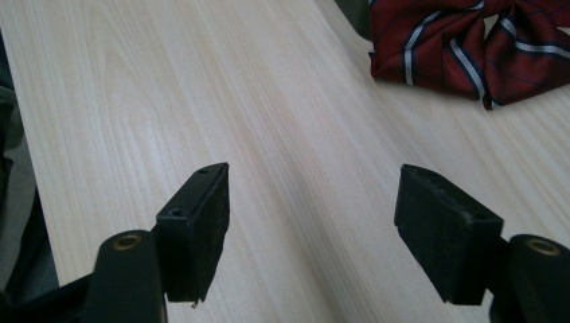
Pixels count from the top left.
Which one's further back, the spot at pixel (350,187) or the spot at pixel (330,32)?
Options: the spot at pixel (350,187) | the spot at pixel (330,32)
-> the spot at pixel (330,32)
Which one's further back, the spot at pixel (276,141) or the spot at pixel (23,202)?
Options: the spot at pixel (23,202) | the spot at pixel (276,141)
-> the spot at pixel (23,202)
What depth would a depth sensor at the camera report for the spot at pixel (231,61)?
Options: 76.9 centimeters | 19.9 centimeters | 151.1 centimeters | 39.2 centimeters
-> 19.9 centimeters
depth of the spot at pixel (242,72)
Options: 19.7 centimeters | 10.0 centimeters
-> 19.7 centimeters
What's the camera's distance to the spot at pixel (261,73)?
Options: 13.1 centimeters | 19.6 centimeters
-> 19.6 centimeters
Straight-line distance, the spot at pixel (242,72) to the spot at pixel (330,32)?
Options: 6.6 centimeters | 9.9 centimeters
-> 6.6 centimeters
